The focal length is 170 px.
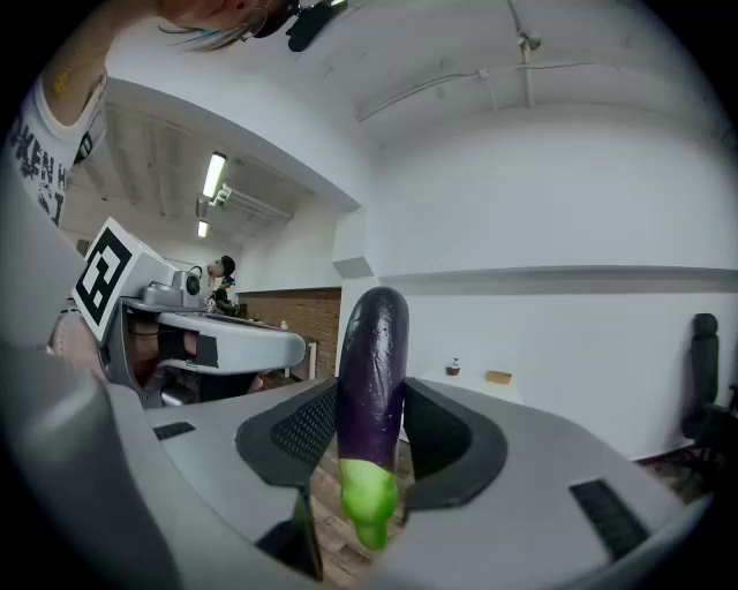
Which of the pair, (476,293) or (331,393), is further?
(476,293)

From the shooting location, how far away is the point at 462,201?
119.7 centimetres

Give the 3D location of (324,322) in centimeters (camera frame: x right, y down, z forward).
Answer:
(-61.7, 37.2, 227.6)

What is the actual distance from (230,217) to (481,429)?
5.609m

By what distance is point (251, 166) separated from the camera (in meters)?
2.098

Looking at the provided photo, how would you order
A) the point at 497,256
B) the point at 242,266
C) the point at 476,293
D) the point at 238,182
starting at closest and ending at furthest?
the point at 497,256 → the point at 476,293 → the point at 238,182 → the point at 242,266

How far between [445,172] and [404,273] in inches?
40.07

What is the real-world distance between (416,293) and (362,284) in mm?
521

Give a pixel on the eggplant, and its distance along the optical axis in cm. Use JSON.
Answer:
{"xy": [371, 382], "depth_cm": 9.6}

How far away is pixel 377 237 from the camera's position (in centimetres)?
162.4

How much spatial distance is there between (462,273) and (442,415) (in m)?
1.351

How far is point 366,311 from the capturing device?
0.118m

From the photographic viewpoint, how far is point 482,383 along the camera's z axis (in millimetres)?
936

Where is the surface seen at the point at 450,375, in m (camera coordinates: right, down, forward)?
(0.563, 0.571, 1.102)

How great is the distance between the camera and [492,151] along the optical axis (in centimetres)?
104.9

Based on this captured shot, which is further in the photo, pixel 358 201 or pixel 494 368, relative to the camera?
pixel 358 201

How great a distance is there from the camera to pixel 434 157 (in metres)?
1.390

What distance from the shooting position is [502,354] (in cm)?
102.5
